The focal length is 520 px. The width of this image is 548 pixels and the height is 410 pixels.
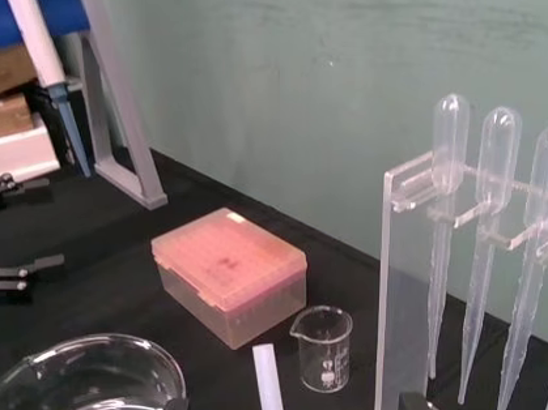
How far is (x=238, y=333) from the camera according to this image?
1.298 ft

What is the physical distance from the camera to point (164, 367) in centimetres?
24.4

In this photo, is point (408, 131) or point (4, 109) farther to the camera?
point (4, 109)

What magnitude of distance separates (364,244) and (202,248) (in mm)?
537

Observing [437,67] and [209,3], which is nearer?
[437,67]

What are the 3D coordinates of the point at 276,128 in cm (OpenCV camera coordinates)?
(0.5, -14.5, 99.5)

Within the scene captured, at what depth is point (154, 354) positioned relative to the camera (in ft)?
0.804

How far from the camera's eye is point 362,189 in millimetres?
874

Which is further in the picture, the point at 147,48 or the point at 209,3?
the point at 147,48

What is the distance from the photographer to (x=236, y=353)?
1.301ft

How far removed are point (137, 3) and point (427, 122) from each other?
0.821 meters

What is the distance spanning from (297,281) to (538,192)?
0.255 meters

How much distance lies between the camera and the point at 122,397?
0.264 metres

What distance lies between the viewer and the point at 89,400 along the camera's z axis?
26.1 cm

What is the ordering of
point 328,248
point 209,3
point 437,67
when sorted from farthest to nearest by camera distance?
point 209,3
point 437,67
point 328,248

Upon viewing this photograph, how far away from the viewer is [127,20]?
1.300 meters

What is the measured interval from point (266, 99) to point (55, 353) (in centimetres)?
79.2

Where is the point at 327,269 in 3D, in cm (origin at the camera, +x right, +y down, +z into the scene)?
(5.1, 6.2, 48.8)

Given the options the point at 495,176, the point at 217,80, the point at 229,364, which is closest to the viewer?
the point at 495,176

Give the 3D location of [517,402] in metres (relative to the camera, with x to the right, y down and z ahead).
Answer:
(0.162, 0.132, 0.336)

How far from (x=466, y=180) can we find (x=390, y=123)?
0.574 meters

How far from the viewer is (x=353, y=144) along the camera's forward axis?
0.850m
